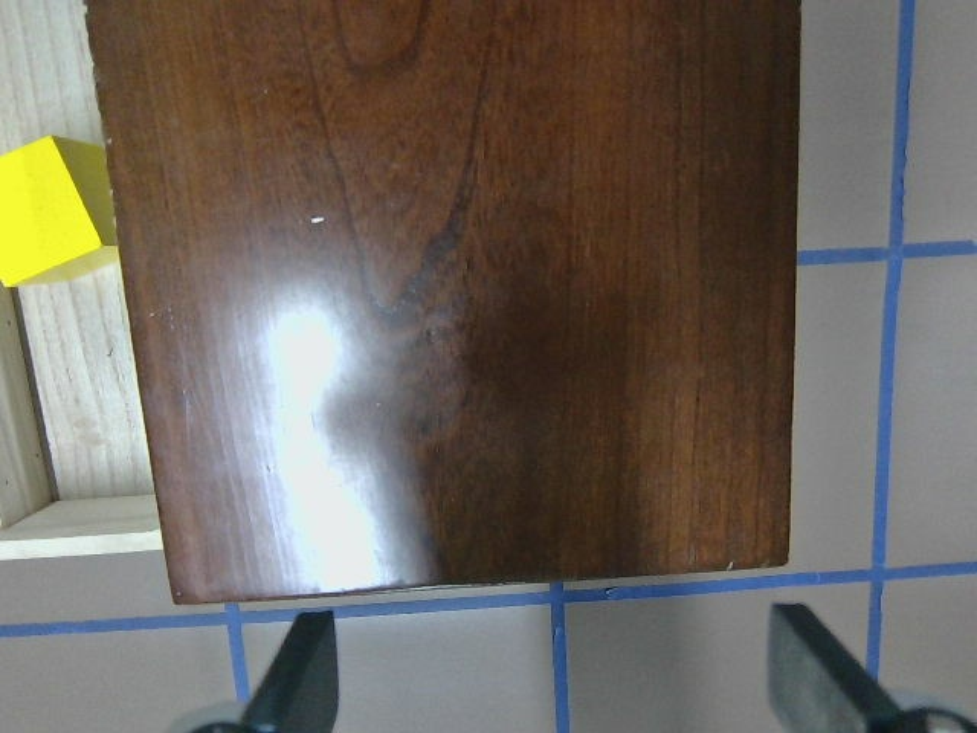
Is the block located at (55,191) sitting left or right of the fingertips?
left
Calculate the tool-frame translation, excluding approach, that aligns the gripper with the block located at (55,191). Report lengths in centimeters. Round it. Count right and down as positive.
(-20, -12)
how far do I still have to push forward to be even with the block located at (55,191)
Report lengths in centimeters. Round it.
15
